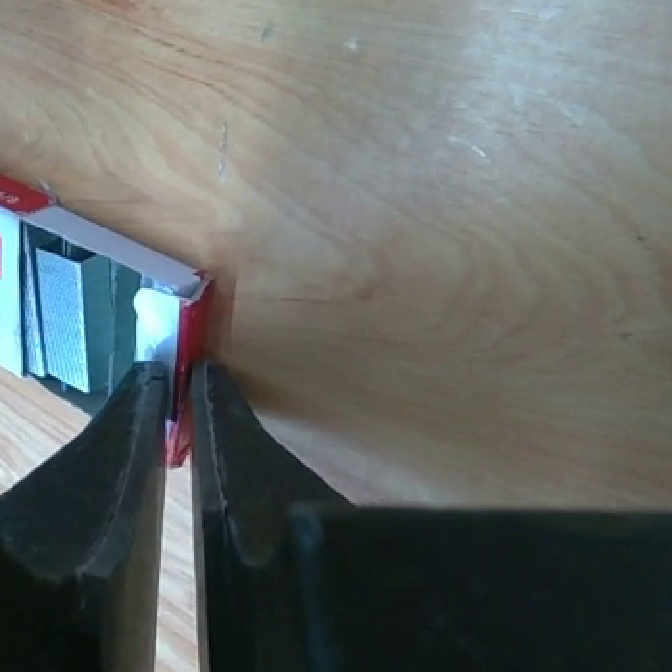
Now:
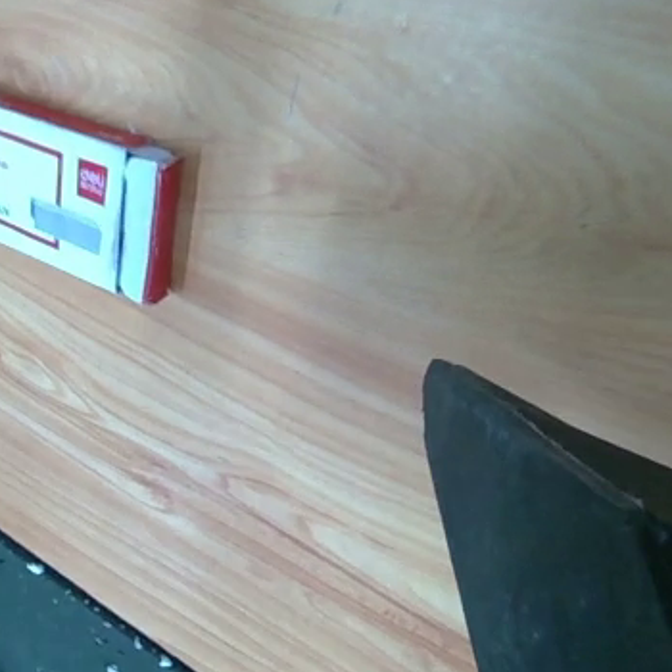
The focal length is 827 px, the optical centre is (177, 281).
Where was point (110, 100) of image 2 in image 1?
[19, 150]
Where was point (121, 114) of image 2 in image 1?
[32, 167]
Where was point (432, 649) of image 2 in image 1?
out of view
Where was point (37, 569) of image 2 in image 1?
hidden
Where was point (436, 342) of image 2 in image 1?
[430, 471]
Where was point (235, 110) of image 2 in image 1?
[156, 164]
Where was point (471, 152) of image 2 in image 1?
[458, 226]
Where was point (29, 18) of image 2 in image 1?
out of view
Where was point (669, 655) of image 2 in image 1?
on the gripper
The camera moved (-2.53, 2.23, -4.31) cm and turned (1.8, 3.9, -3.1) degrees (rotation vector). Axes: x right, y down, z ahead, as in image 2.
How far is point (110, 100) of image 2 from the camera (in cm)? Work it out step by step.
Same point in image 1: (19, 150)
Lens distortion: small
Without the rotation = (19, 150) rotated by (-1.8, -3.9, 3.1) degrees = (-33, 165)
Disparity in x = -33 - 110 = -143 px
Pixels from centre = -33 - 177 = -210 px
Depth = (focal length × move right - pixels from centre × move ahead) / disparity = (827 × (-2.53) - (-210) × (-4.31)) / (-143) = (-2092.31 - 905.1) / (-143) = -2997.41 / (-143) = 21.0 cm
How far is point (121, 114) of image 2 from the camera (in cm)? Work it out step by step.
Same point in image 1: (32, 167)
Lens distortion: small
Without the rotation = (32, 167) rotated by (-1.8, -3.9, 3.1) degrees = (-20, 183)
Disparity in x = -20 - 121 = -141 px
Pixels from centre = -20 - 177 = -197 px
Depth = (focal length × move right - pixels from centre × move ahead) / disparity = (827 × (-2.53) - (-197) × (-4.31)) / (-141) = (-2092.31 - 849.07) / (-141) = -2941.38 / (-141) = 20.9 cm
